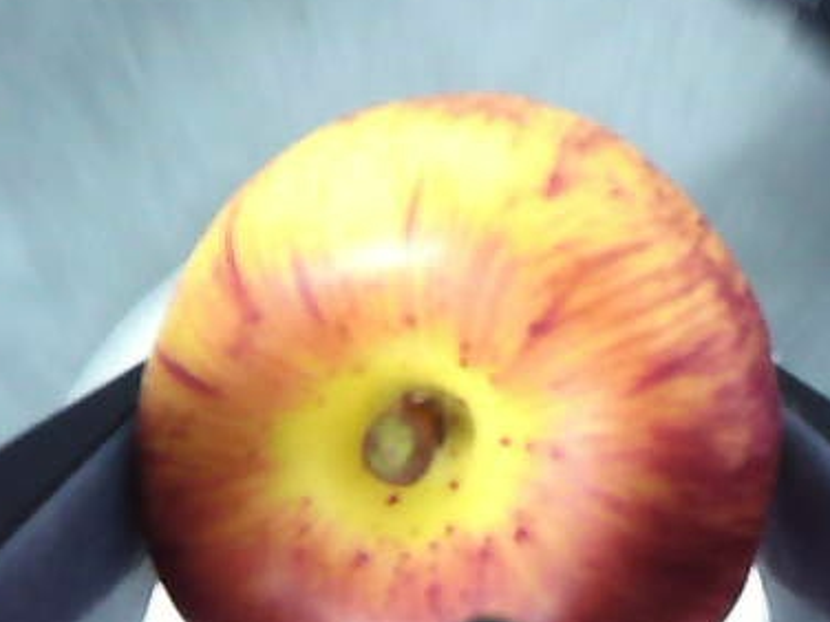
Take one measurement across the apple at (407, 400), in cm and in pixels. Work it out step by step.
True span ≈ 7.5 cm
Edge pixels: (139, 403), (777, 397)
Span in pixels = √((777 − 139)² + (403 − 397)²) = 638 px
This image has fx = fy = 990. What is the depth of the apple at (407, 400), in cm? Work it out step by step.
Distance = focal length × true span / span in pixels = 990 × 7.5 / 638 = 11.6 cm
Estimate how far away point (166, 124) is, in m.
0.326
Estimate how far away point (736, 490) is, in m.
0.109
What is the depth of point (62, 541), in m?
0.108
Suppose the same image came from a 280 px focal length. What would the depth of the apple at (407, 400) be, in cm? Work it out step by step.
Distance = focal length × true span / span in pixels = 280 × 7.5 / 638 = 3.3 cm
